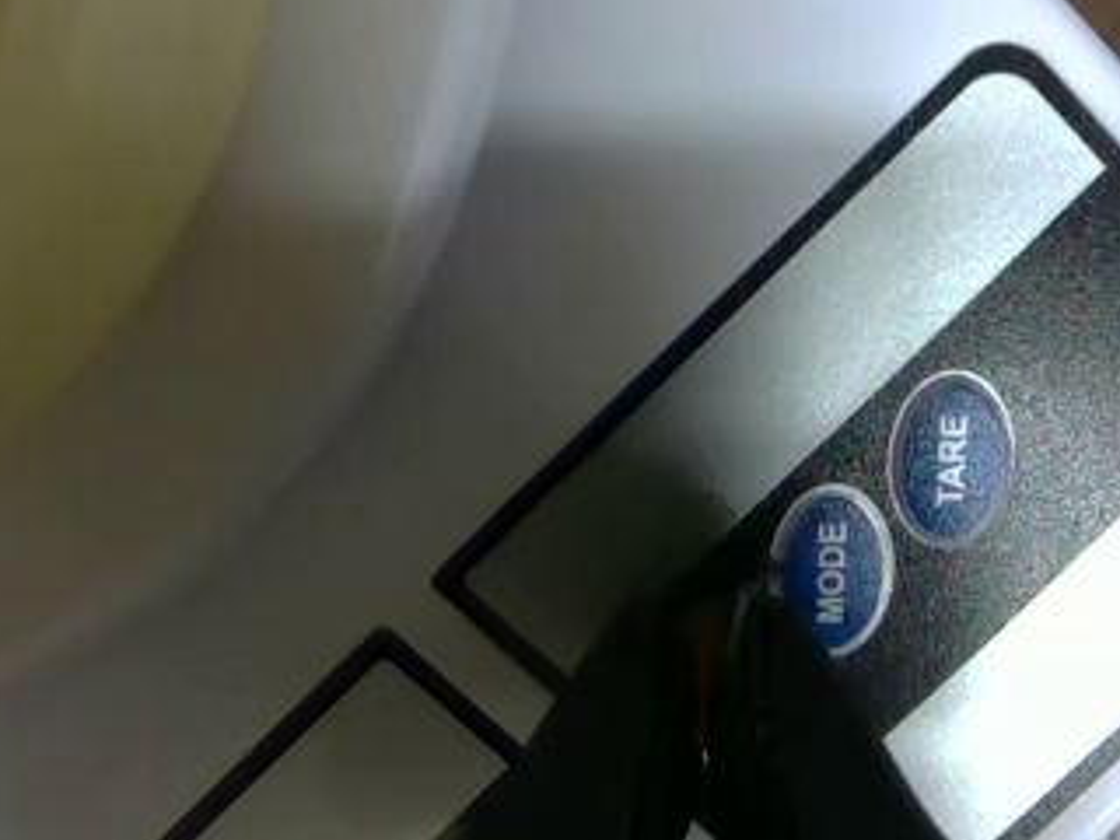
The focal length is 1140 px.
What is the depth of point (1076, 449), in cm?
9.9
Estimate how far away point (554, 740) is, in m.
0.069
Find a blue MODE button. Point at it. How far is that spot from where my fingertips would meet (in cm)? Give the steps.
Where the fingertips would meet: at (697, 670), depth ≈ 9.5 cm
Blue MODE button: at (827, 572), depth ≈ 9.9 cm
Forward = object depth - fingertip depth = 9.9 - 9.5 = 0.4 cm
Right of the fingertips ≈ 1.1 cm
Down from the fingertips ≈ -0.7 cm
Distance = sqrt(forward^2 + right^2 + down^2) = sqrt(0.4^2 + 1.1^2 + (-0.7)^2) = 1.4 cm
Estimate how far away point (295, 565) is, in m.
0.097
